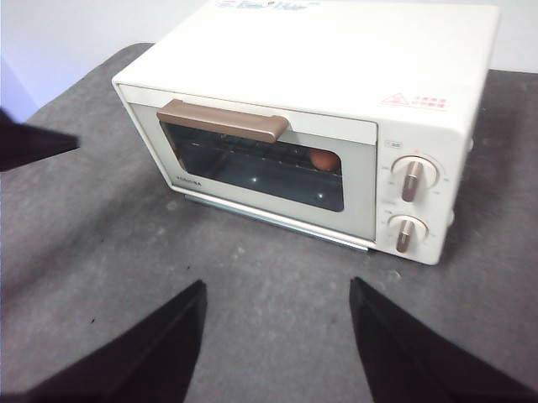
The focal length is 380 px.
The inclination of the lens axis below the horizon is 47 deg.
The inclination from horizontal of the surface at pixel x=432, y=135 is 88 deg.
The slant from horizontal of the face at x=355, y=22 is 0 deg.
